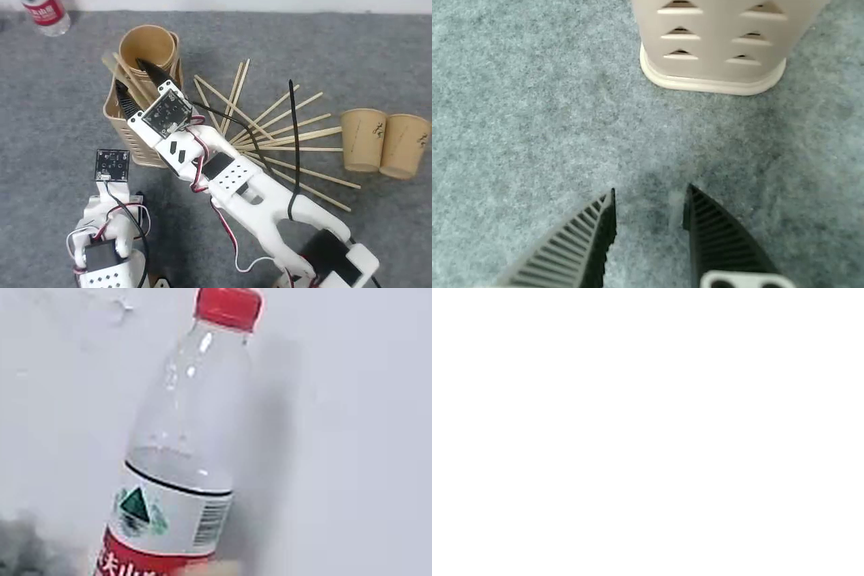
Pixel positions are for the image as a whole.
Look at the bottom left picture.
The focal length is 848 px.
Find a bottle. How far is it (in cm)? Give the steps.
Pixel: (178, 500)
Edges: (121, 469), (231, 498)
Size in the image = √((231 − 121)² + (498 − 469)²) = 114 px
True size ≈ 5.8 cm
Distance = focal length × true size ÷ size in the image = 848 × 5.8 ÷ 114 = 43.1 cm
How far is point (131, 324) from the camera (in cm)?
50.3
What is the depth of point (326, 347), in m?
0.422
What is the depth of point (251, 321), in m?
0.407
